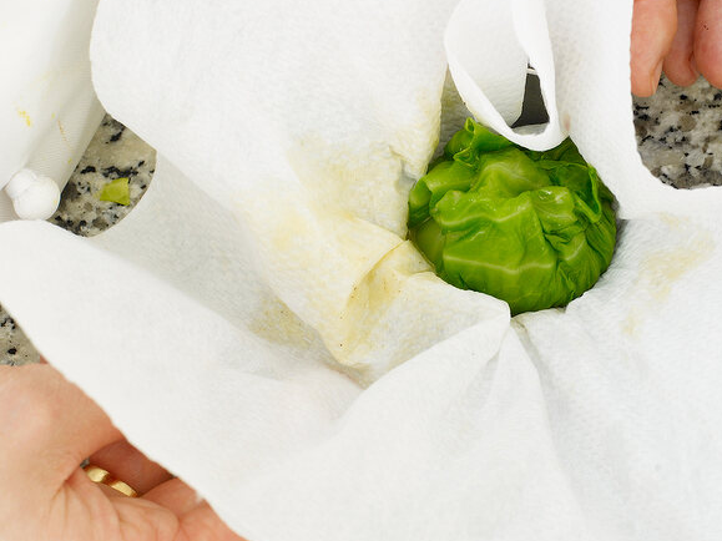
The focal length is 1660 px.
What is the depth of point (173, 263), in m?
0.49
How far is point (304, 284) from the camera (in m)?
0.46
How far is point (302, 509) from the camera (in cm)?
41.1
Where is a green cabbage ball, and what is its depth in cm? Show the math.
Position in the image: (511, 221)
Edge pixels: (413, 187), (614, 251)
Span in the image = √((614 - 413)² + (251 - 187)²) = 211 px
Real span ≈ 6.0 cm
Distance = focal length · real span / span in the image = 1660 · 6.0 / 211 = 47.2 cm
